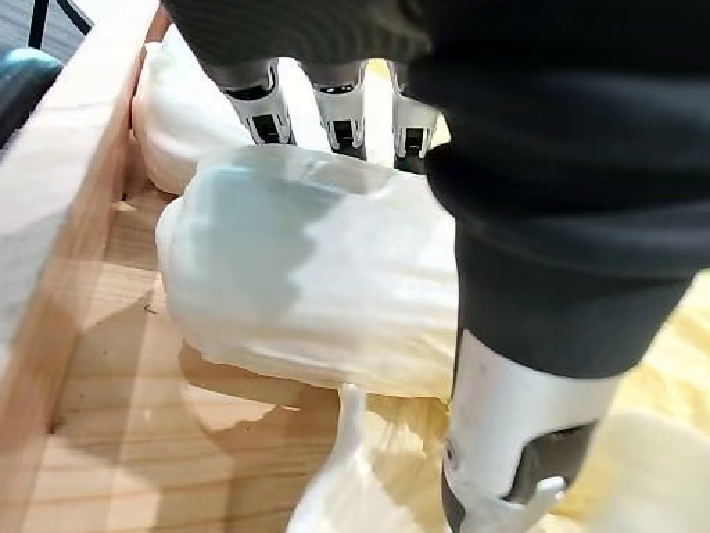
How far would I have to move to get from the wooden crate @ x=32, y=294 to the pale cabbage @ x=309, y=281 in a straight line (meters)?
Around 0.064 metres.
Tell me the distance from the viewpoint to the wooden crate @ x=32, y=294. Measure in meters.
Around 0.095 metres.
Tell me the distance from the camera to pixel x=88, y=107. Measure in meters.
Around 0.137 metres.
I want to know how far pixel x=502, y=425 is from the camera. Measure in meters.
Around 0.070 metres.
Find the distance between the pale cabbage @ x=309, y=281 and the camera. Measure in meters.
Around 0.128 metres.
Give me the range from the camera to pixel x=223, y=417. Measure in meters.
Around 0.138 metres.
So how far away from us is pixel x=362, y=469 in this picture (meters)?
Around 0.124 metres.
What's the distance to pixel x=370, y=217 from the camera position (meters)?
Around 0.134 metres.
